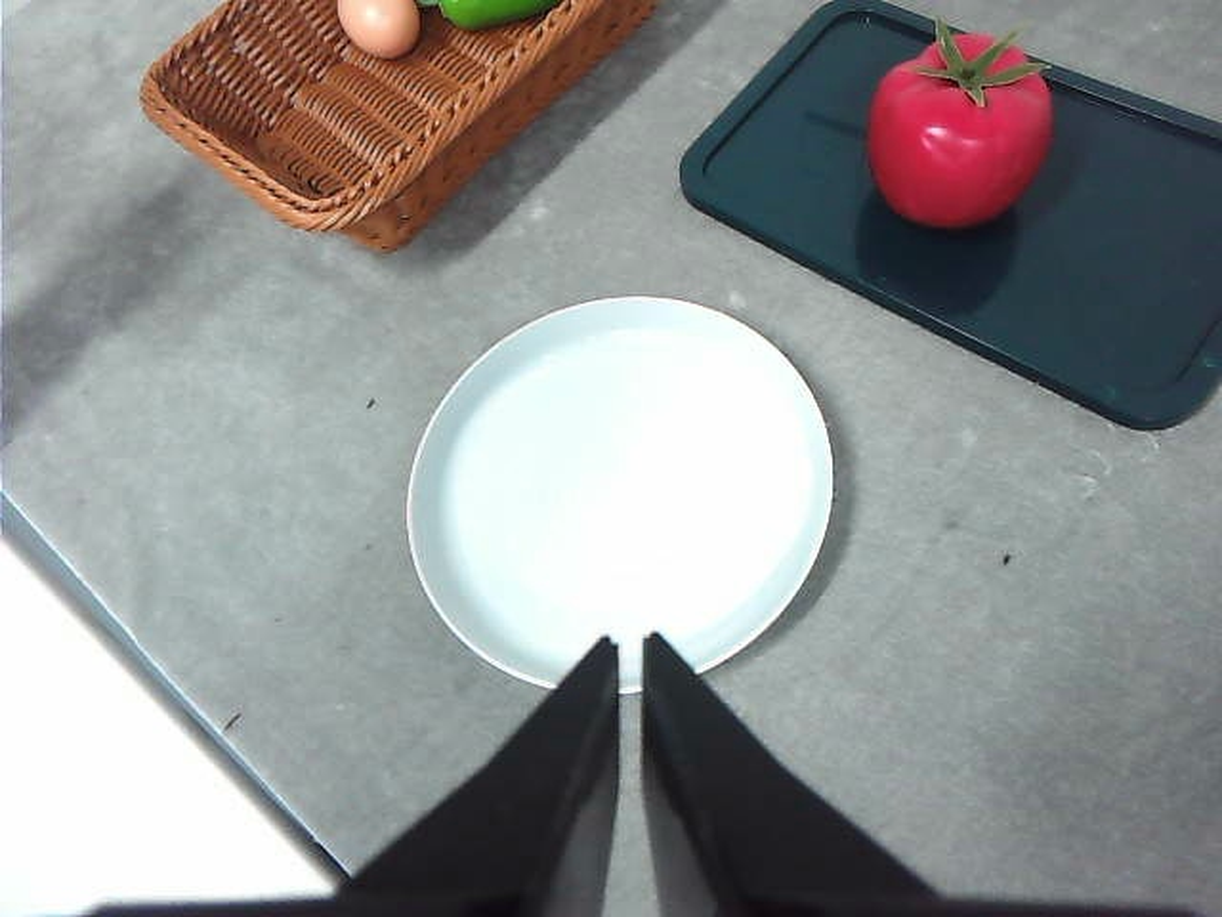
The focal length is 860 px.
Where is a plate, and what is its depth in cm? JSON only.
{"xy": [623, 490], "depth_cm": 38.4}
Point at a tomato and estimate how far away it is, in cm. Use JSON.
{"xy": [957, 130], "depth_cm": 35.6}
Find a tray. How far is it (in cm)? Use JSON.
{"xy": [1068, 266], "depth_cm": 39.2}
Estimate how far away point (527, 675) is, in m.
0.345
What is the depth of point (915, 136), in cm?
36.3
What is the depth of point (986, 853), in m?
0.304
